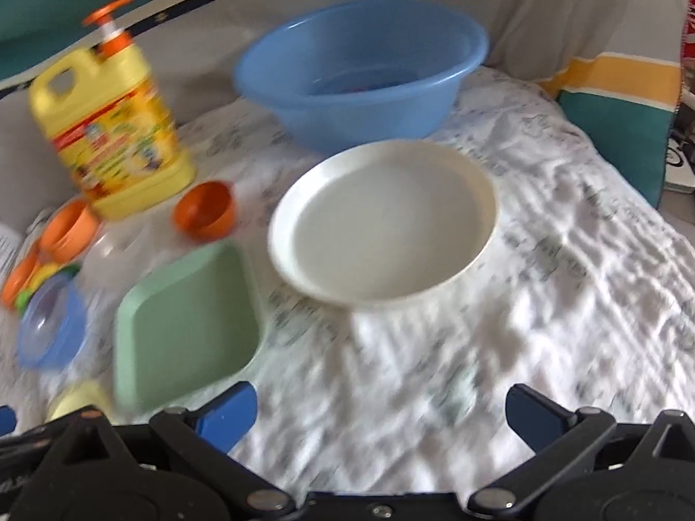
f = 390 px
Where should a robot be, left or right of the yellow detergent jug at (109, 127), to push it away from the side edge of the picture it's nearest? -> left
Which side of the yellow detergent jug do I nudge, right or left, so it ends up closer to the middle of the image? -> left
